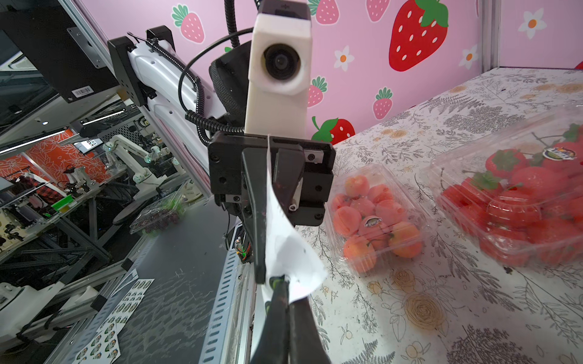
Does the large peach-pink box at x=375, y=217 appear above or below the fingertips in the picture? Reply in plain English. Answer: In the picture, the large peach-pink box at x=375, y=217 is above the fingertips.
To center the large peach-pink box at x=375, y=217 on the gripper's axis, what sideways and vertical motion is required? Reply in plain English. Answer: It's 12.9cm right and 9.8cm down in the gripper's frame.
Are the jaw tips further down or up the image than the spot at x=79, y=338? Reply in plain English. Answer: The jaw tips are further up in the image.
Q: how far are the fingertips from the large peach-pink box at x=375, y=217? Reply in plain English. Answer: roughly 24.9cm
